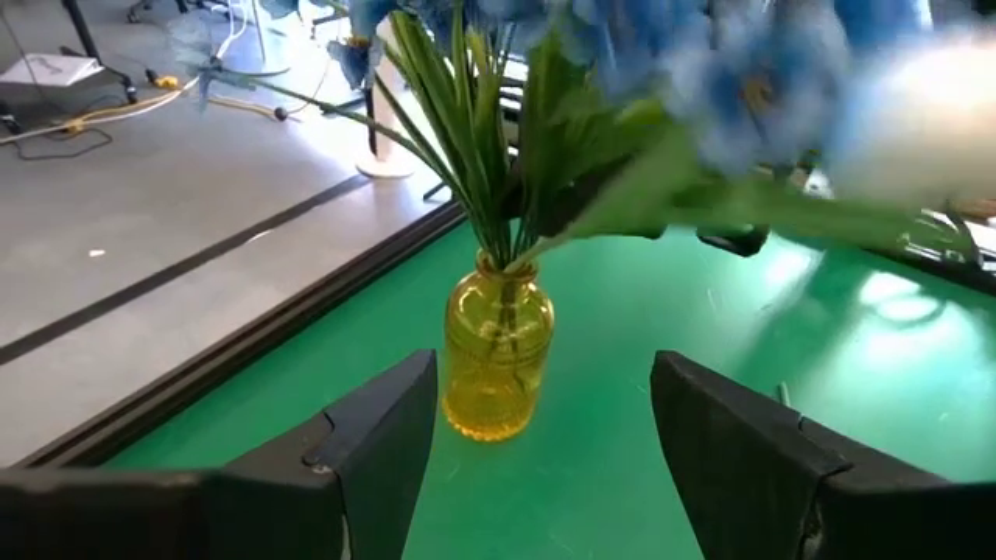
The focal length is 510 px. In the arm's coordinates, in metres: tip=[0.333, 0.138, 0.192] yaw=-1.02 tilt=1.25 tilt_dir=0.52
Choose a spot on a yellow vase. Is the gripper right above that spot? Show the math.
Yellow vase: pixel (498, 350)
Where the gripper would land: below the image
Offset right in the image ~ -0.002 m
Offset up in the image ~ 0.121 m
Image right, in the arm's axes = (cos(yaw), sin(yaw)) = (cos(-1.02), sin(-1.02)) = (0.523, -0.852)
Image up, in the arm's axes = (-sin(yaw), cos(yaw)) = (0.852, 0.523)
Move = offset right * image right + offset up * image up = -0.002 * (0.523, -0.852) + 0.121 * (0.852, 0.523) = (0.102, 0.065) m
Target = tip + move = (0.333, 0.138) + (0.102, 0.065) = (0.435, 0.203) m
Length of the move = sqrt(0.102**2 + 0.065**2) = 0.121 m
Lined up (within 0.02 m)? 0.121 >= 0.02, so no
